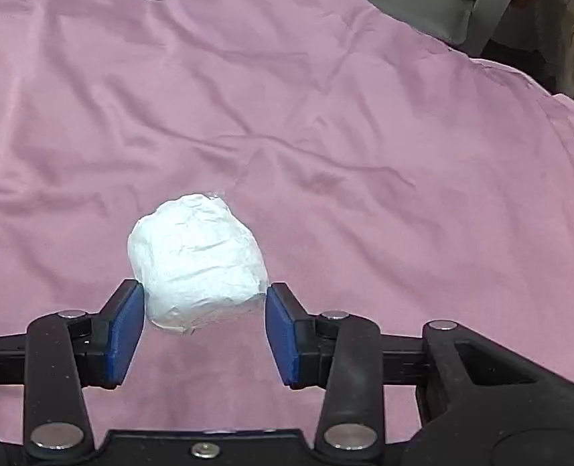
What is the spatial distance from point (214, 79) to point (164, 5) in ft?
0.39

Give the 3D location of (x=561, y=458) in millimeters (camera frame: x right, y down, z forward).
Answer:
(37, 30, 54)

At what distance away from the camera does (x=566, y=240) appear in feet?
1.01

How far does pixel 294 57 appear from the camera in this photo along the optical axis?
391 mm

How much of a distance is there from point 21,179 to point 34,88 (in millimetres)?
93

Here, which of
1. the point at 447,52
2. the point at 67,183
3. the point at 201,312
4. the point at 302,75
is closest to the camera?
the point at 201,312

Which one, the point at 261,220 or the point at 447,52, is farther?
the point at 447,52

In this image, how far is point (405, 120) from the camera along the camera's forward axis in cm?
35.8

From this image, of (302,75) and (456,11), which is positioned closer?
(302,75)

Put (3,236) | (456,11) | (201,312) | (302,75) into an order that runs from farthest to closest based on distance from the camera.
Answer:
(456,11), (302,75), (3,236), (201,312)

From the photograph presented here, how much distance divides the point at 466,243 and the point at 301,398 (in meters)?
0.14

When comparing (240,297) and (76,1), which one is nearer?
(240,297)

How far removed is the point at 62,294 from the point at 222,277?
0.490ft

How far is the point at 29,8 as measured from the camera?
380mm

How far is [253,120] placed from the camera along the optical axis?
0.34m

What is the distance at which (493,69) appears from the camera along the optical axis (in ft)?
1.38

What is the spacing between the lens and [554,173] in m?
0.34

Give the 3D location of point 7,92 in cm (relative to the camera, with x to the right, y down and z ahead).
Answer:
(-21.1, -10.4, 32.7)

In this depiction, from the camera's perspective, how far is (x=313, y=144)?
338mm

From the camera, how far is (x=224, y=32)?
39.8 cm

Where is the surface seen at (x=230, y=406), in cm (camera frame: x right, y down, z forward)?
(-2.4, 8.2, 22.3)

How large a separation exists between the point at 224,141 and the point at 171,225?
18.6cm

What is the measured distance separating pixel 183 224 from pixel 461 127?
279 mm
